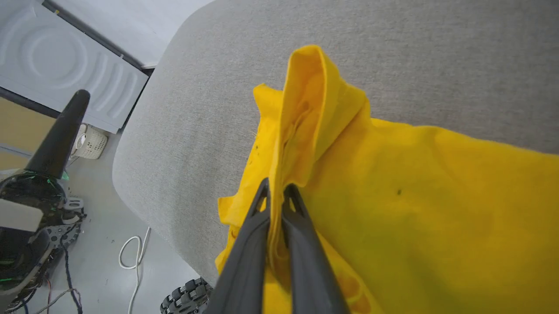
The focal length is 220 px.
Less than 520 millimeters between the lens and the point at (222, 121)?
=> Yes.
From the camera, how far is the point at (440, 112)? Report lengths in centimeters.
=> 14.8
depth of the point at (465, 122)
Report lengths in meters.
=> 0.139
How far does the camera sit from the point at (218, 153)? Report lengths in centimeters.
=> 25.7
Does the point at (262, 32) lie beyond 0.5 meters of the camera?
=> No.
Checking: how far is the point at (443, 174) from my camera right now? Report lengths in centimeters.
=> 12.2
